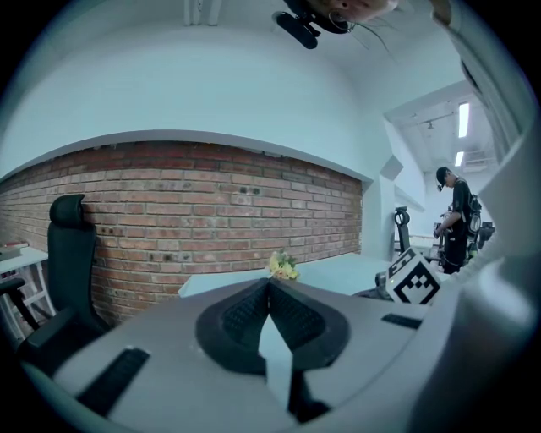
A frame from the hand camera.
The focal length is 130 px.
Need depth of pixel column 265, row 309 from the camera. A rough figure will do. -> About 97 mm
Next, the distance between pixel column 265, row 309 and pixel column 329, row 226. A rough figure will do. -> About 919 mm
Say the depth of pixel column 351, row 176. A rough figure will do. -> About 939 mm
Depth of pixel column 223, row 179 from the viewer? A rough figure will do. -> About 626 mm
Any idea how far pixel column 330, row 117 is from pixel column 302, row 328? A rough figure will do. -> About 1137 mm
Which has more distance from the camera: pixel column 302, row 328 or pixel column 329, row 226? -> Pixel column 329, row 226
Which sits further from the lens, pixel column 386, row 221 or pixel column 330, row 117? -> Pixel column 386, row 221
